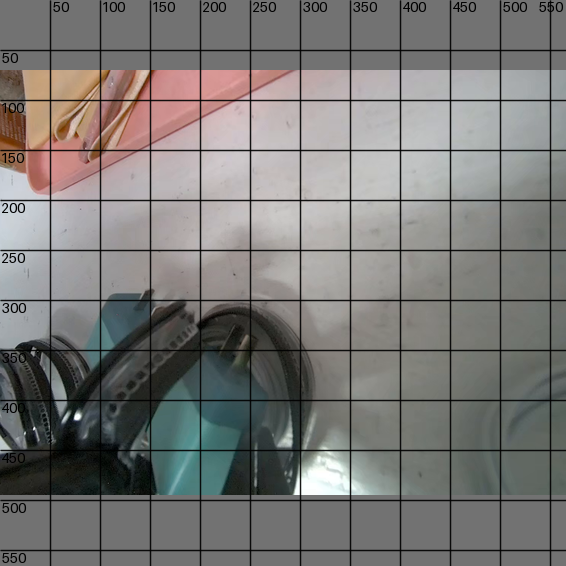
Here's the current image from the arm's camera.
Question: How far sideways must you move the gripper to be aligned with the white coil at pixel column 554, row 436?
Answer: 8.7 cm to the right.

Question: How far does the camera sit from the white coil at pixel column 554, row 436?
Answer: 7.4 cm.

